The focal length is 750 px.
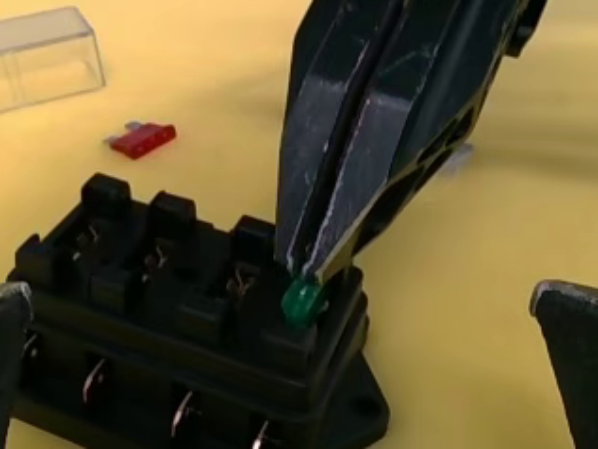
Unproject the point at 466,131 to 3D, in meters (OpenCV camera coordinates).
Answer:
(0.029, -0.017, 0.136)

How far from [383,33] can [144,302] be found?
2.49 inches

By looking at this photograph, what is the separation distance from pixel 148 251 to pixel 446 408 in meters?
0.06

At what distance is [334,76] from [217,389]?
56 mm

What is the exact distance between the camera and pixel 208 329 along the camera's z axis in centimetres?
12.5

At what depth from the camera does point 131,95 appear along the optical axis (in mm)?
277

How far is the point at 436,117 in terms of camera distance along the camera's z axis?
0.12 meters

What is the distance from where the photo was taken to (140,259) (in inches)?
5.52

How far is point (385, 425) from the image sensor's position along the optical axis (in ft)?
0.44

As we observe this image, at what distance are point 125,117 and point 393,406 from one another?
0.16 m

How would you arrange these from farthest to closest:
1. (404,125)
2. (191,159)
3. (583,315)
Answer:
(191,159) → (404,125) → (583,315)

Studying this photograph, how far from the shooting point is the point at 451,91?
4.91 inches

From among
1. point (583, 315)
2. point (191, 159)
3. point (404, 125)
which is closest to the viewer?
point (583, 315)

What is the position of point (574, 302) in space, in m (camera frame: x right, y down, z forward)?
(0.033, 0.010, 0.095)

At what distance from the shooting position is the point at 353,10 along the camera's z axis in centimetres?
13.1

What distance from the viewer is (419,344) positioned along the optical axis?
0.507ft

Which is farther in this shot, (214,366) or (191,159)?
(191,159)

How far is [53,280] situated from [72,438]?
31 millimetres

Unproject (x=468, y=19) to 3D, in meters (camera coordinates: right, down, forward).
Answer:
(0.028, -0.035, 0.130)

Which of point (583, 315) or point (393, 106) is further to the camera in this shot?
point (393, 106)

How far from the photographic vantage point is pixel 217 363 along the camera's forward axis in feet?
0.41

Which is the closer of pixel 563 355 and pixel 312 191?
pixel 563 355

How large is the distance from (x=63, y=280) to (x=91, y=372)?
0.72 inches
